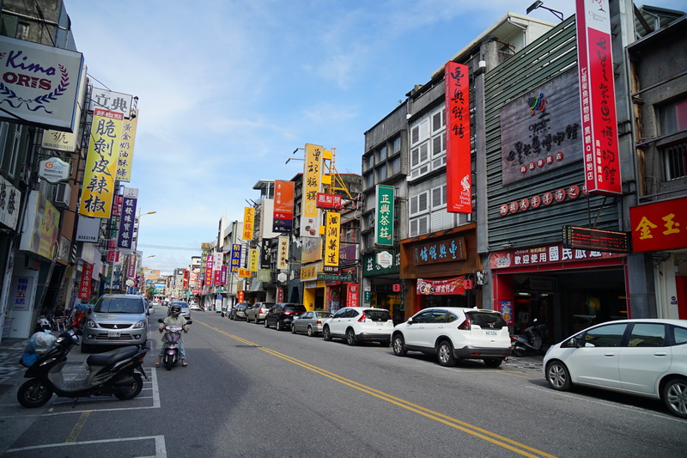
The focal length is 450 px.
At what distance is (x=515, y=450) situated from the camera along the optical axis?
526 cm

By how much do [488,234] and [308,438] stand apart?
15.5 metres

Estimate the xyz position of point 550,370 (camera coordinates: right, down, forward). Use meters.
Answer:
(4.63, 3.18, 10.02)

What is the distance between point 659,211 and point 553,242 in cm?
413

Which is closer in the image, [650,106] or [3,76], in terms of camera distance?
[3,76]

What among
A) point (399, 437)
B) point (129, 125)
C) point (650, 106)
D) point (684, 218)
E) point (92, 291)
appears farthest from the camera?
point (92, 291)

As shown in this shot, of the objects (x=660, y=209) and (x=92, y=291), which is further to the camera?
(x=92, y=291)

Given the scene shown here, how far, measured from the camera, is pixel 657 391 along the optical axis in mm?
7605

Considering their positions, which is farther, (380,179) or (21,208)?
(380,179)

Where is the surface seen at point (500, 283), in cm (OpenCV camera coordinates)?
(657, 230, 1873)

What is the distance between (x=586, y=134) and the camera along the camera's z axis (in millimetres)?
13188

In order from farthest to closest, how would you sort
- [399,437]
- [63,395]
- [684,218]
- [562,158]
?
[562,158]
[684,218]
[63,395]
[399,437]

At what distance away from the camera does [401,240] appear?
26.3 meters

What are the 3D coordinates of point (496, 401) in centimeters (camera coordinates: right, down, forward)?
(277, 312, 808)

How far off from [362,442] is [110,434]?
3.26 m

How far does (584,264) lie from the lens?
581 inches

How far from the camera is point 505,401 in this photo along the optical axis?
26.7 ft

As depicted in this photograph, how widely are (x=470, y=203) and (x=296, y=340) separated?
1000 centimetres

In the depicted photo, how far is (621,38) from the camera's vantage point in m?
14.1

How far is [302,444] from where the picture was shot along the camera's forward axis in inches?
210

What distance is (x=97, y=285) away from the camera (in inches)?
1705

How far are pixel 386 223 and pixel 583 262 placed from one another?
506 inches

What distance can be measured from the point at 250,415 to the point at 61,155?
1809 centimetres
